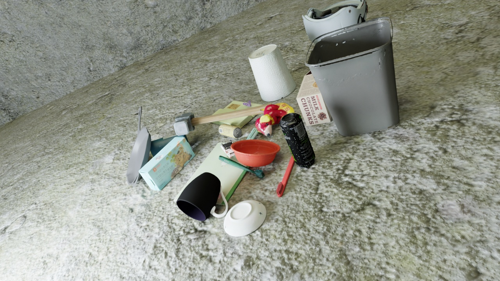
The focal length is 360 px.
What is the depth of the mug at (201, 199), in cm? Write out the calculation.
Edge pixels: (215, 175), (188, 216)
Actual size ≈ 11.8 cm
Size in the image = √((215 - 188)² + (216 - 175)²) = 49 px
Depth = focal length × actual size / size in the image = 360 × 11.8 / 49 = 86.7 cm
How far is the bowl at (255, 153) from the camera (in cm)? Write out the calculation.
Edge pixels: (230, 147), (280, 147)
Actual size ≈ 13.0 cm
Size in the image = 280 - 230 = 50 px
Depth = focal length × actual size / size in the image = 360 × 13.0 / 50 = 93.6 cm
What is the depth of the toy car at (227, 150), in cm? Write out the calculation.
Edge pixels: (226, 142), (229, 158)
Actual size ≈ 4.6 cm
Size in the image = √((229 - 226)² + (158 - 142)²) = 16 px
Depth = focal length × actual size / size in the image = 360 × 4.6 / 16 = 103.5 cm
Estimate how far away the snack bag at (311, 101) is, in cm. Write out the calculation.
Edge pixels: (307, 72), (328, 122)
Actual size ≈ 16.1 cm
Size in the image = √((328 - 307)² + (122 - 72)²) = 54 px
Depth = focal length × actual size / size in the image = 360 × 16.1 / 54 = 107.3 cm
